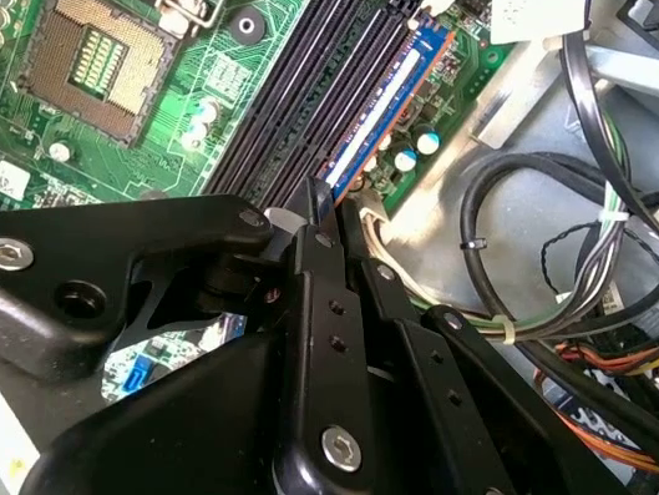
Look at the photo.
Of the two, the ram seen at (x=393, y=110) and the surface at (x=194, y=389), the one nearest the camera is the surface at (x=194, y=389).
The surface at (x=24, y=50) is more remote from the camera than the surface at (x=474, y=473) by 9 centimetres.
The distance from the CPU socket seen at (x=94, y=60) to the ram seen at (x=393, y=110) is 10 centimetres.
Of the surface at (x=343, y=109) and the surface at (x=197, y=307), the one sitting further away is the surface at (x=343, y=109).
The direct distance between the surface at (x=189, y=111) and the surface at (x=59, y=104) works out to 5 centimetres.
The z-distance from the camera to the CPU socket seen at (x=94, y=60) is 16 centimetres.
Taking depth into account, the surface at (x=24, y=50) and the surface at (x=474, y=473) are 18 centimetres apart.
